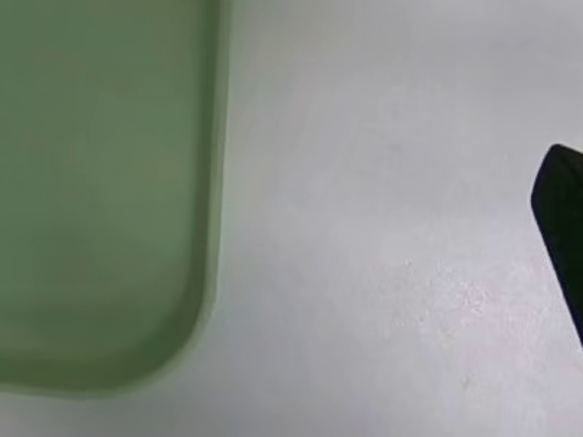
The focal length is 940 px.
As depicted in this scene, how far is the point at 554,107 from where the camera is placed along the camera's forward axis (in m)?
0.25

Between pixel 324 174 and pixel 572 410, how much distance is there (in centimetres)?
8.9

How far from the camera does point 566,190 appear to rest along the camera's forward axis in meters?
0.13

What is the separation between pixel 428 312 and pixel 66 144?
0.339 feet

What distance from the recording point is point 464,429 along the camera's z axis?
26.2 cm

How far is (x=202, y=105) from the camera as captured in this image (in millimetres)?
239

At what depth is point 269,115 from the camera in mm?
242

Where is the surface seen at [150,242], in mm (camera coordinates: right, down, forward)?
(-38, 6, 246)

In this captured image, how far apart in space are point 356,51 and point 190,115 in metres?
0.04

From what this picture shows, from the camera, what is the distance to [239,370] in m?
0.26

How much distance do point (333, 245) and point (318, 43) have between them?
0.169 feet

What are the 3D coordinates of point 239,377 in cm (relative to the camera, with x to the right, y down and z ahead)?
(-1.5, 4.3, 25.6)

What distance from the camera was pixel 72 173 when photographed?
24.1 centimetres

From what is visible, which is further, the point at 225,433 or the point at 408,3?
the point at 225,433

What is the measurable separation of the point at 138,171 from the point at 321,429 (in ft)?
0.28

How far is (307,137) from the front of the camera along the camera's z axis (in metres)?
0.24

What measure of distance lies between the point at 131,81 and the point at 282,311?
2.85 inches

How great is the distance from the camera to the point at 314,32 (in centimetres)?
23.9

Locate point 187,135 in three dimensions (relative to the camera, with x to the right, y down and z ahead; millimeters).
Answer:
(-27, -21, 241)
